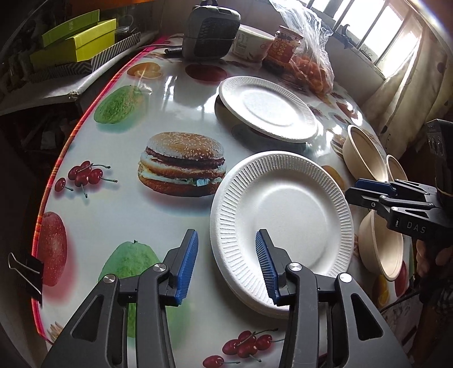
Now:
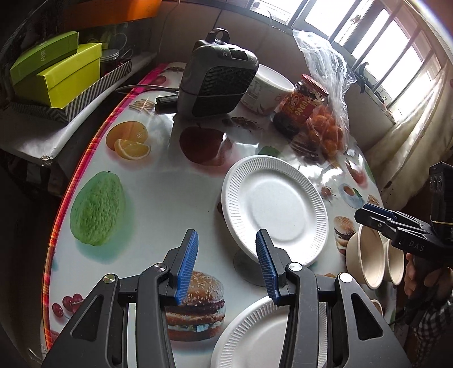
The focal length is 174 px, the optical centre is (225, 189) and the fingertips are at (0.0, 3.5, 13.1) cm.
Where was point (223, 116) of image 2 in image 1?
[219, 59]
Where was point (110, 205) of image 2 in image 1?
[130, 100]
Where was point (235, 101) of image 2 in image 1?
[227, 45]
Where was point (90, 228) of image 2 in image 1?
[111, 114]
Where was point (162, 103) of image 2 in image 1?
[170, 52]
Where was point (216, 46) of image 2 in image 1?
[208, 6]
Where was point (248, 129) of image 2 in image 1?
[240, 67]
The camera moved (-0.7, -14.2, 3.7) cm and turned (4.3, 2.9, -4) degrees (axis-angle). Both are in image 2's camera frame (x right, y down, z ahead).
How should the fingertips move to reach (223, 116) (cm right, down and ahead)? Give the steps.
Same point in image 1: (219, 59)
Lens distortion: too large to triangulate
Estimated depth ~ 31.1 cm
Right of the camera ~ -0.4 cm
Down from the camera ~ -13.9 cm
From the fingertips = (right, down, depth) - fingertips = (-0.4, -13.9, 31.1) - (0.0, 3.5, 13.1) = (-0.4, -17.4, 18.0) cm
If I closed now, would that point be between the fingertips? no
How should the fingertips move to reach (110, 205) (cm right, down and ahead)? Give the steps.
Same point in image 1: (130, 100)
Lens distortion: too large to triangulate
Estimated depth ~ 16.8 cm
Right of the camera ~ -13.2 cm
Down from the camera ~ 1.7 cm
From the fingertips = (right, down, depth) - fingertips = (-13.2, 1.7, 16.8) - (0.0, 3.5, 13.1) = (-13.2, -1.8, 3.7) cm
If I closed now, would that point be between the fingertips? no
